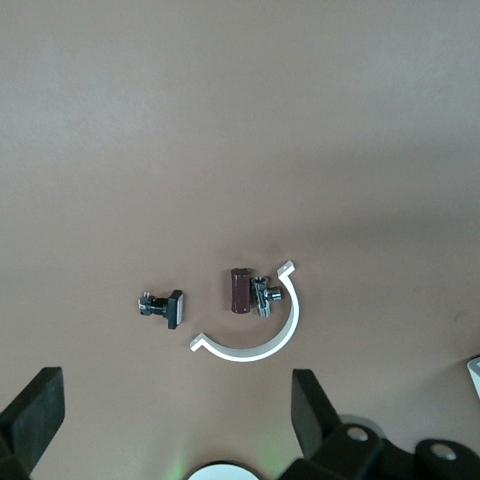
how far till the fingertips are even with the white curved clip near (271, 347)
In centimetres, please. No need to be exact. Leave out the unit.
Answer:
41
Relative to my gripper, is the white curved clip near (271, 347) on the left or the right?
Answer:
right
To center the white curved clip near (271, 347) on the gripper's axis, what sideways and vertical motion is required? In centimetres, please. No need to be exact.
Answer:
11 to the right, 13 down
